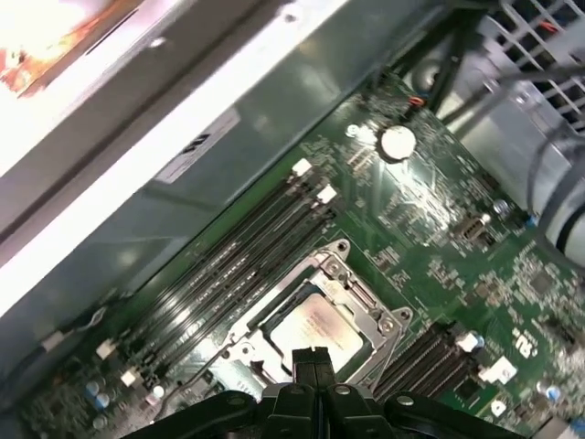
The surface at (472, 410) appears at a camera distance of 7 inches.
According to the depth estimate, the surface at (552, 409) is 9 inches from the camera.
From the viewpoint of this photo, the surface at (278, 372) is 8 inches away.
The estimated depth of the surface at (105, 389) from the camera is 8 inches.
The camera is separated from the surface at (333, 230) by 9 inches.
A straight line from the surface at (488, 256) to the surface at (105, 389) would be 10 inches long.
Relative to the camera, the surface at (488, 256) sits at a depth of 9 inches.
